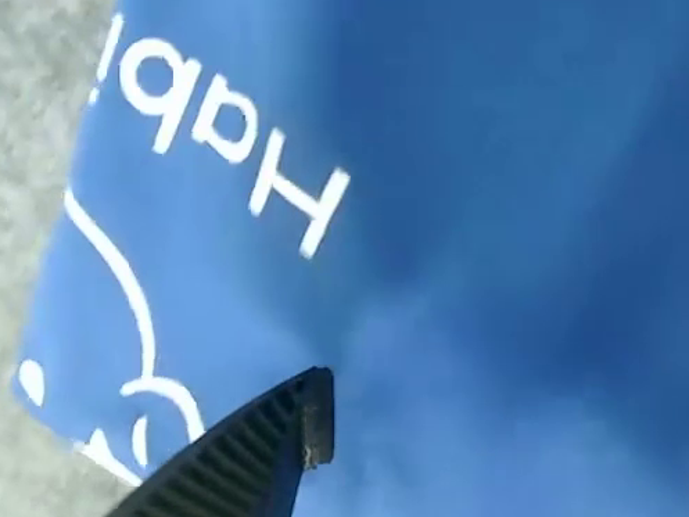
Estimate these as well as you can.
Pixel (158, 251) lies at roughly 154 mm from the camera.
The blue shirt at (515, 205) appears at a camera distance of 117 mm.
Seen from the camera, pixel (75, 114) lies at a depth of 163 mm.
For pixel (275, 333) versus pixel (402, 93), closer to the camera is pixel (402, 93).
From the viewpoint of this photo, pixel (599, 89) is 107 mm away.
